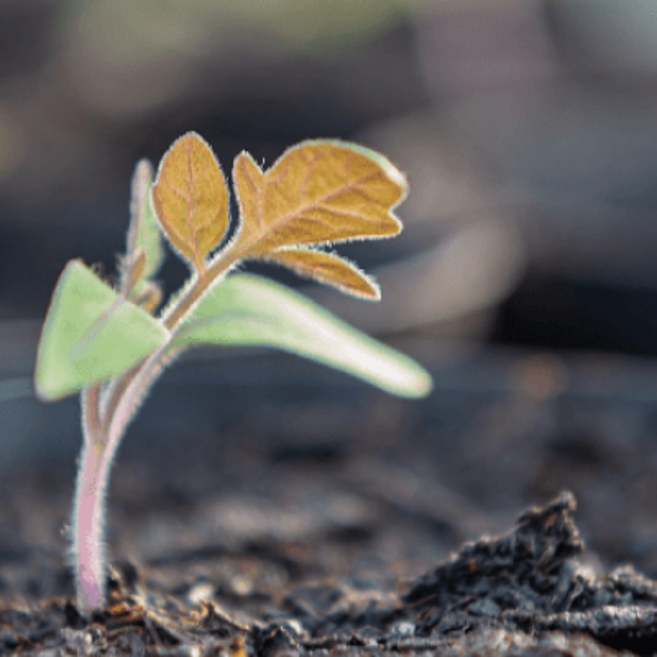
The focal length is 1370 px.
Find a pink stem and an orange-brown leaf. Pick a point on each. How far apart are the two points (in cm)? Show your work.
Pink stem: at (91, 526), depth: about 14.5 cm
Orange-brown leaf: at (317, 197), depth: about 12.9 cm
Offset across the image: about 4.0 cm
Depth offset = 14.5 - 12.9 = 1.6 cm
Straight-line distance = sqrt(offset across the image^2 + depth offset^2) = sqrt(4.0^2 + 1.6^2) = 4.3 cm
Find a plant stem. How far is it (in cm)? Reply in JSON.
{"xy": [109, 436], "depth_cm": 14.1}
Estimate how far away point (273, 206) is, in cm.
13.2
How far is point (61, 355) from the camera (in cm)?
11.6
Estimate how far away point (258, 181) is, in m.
0.131
